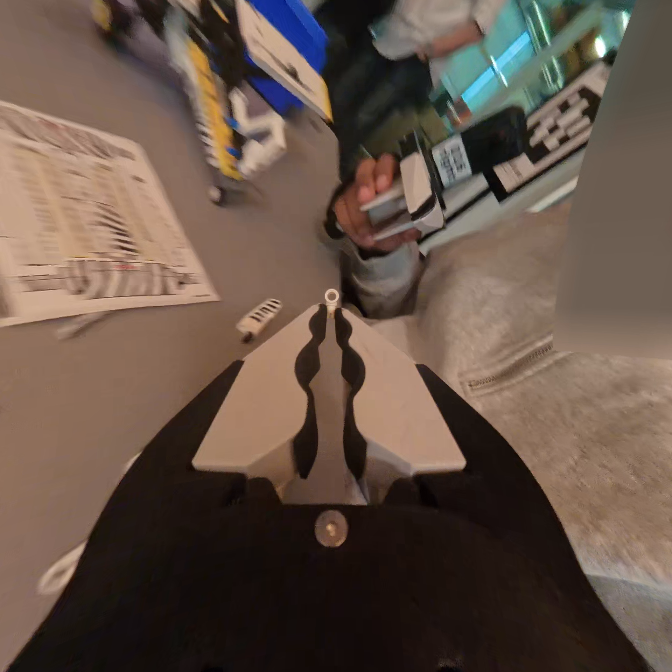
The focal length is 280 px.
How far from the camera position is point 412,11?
1.463 metres

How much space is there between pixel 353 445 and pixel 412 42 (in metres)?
2.207

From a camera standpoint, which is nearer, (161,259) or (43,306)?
(43,306)

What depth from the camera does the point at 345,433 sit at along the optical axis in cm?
21.6

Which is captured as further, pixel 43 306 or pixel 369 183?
pixel 369 183

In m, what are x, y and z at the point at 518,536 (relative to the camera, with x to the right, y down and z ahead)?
(0.034, 0.037, 0.053)

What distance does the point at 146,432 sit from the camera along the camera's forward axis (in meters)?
0.139

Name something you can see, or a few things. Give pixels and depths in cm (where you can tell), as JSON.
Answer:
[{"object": "small white lego connector", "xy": [330, 299]}, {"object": "partly built lego model", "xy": [225, 109], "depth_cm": 22.9}, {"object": "sticker sheet", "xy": [87, 225], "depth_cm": 16.2}, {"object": "grey table", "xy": [109, 382], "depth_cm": 13.8}]

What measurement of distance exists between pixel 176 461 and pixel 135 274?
14.8cm

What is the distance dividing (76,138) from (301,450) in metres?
0.252

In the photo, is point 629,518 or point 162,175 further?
point 162,175

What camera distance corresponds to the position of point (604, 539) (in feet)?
0.491

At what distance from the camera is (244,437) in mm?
70

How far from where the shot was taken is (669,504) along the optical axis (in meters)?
0.143

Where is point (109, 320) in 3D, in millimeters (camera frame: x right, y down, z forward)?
(-120, -8, 149)

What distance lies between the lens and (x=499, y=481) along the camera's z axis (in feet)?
0.201

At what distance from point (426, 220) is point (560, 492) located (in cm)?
19.1

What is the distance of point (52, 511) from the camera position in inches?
4.20
